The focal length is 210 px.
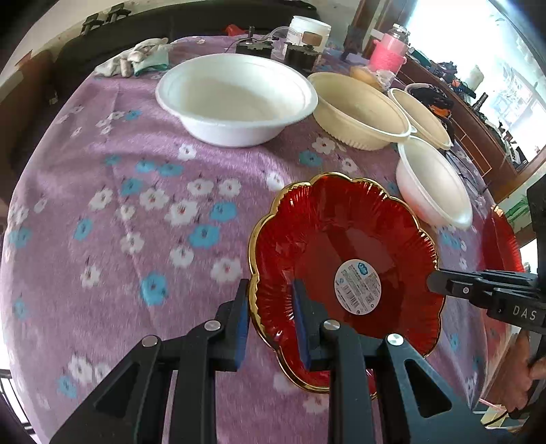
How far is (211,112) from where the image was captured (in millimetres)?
202

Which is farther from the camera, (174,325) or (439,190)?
(439,190)

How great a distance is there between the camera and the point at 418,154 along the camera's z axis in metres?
0.211

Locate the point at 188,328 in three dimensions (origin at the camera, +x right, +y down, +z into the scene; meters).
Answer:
(-0.054, 0.064, 0.119)

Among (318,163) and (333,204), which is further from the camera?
(318,163)

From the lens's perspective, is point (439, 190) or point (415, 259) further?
point (439, 190)

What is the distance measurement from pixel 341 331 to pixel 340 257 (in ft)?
0.281

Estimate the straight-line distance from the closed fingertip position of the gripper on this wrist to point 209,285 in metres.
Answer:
0.043

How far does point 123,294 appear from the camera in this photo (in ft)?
0.385

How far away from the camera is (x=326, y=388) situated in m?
0.084

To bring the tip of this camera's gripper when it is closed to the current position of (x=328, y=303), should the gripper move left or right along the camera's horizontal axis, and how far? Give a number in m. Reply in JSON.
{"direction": "right", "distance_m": 0.040}

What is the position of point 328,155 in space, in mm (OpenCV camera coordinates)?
(60, -79, 209)

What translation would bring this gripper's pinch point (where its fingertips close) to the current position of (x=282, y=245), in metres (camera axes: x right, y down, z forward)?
(0.007, -0.025, 0.005)

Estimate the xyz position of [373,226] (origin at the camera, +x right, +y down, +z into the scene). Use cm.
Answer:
(8.5, -0.2, 16.1)

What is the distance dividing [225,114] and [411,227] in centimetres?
22.3

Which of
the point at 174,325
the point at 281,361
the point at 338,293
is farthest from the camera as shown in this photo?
the point at 338,293

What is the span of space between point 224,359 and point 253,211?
0.389 feet

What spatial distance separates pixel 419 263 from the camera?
0.465ft

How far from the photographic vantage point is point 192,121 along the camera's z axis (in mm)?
127

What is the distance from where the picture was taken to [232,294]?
13.5 cm

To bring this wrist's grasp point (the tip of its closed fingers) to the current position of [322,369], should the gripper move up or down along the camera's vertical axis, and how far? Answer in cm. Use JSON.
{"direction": "down", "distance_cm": 1.8}

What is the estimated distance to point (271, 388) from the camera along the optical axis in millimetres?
110

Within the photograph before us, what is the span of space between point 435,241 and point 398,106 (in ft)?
0.675

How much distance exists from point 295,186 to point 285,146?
0.088 metres

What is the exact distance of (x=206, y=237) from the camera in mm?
149

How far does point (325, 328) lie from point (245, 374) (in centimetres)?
7.7

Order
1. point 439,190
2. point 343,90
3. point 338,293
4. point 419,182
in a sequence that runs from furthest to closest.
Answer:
1. point 343,90
2. point 439,190
3. point 419,182
4. point 338,293
